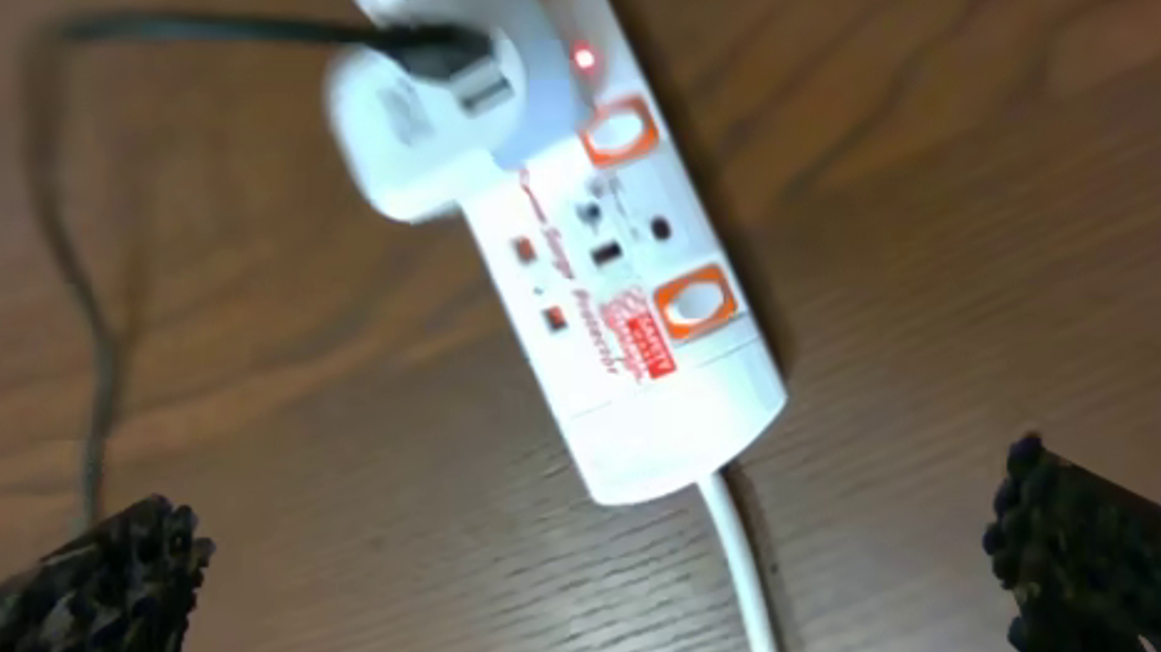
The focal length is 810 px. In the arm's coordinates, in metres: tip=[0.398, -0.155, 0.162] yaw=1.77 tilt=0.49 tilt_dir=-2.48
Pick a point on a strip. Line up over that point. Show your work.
Strip: at (595, 274)
Where the gripper would land: (675, 370)
Error right in the image: about -0.024 m
Error up in the image: about 0.027 m
Image right, in the arm's axes = (cos(yaw), sin(yaw)) = (cos(1.77), sin(1.77)) = (-0.198, 0.980)
Image up, in the arm's axes = (-sin(yaw), cos(yaw)) = (-0.980, -0.198)
Move = error right * image right + error up * image up = -0.024 * (-0.198, 0.980) + 0.027 * (-0.980, -0.198) = (-0.022, -0.029) m
New position = tip + move = (0.398, -0.155) + (-0.022, -0.029) = (0.376, -0.184) m
Distance to move = sqrt((-0.022)^2 + (-0.029)^2) = 0.036 m
Lined up before the move (within 0.02 m)? 0.036 >= 0.02, so no
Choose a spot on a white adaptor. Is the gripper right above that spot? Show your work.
White adaptor: at (401, 130)
Where the gripper would land: (675, 370)
Error right in the image: about -0.069 m
Error up in the image: about 0.066 m
Image right, in the arm's axes = (cos(yaw), sin(yaw)) = (cos(1.77), sin(1.77)) = (-0.198, 0.980)
Image up, in the arm's axes = (-sin(yaw), cos(yaw)) = (-0.980, -0.198)
Move = error right * image right + error up * image up = -0.069 * (-0.198, 0.980) + 0.066 * (-0.980, -0.198) = (-0.051, -0.081) m
New position = tip + move = (0.398, -0.155) + (-0.051, -0.081) = (0.347, -0.236) m
Distance to move = sqrt((-0.051)^2 + (-0.081)^2) = 0.096 m
Lined up (within 0.02 m)? 0.096 >= 0.02, so no
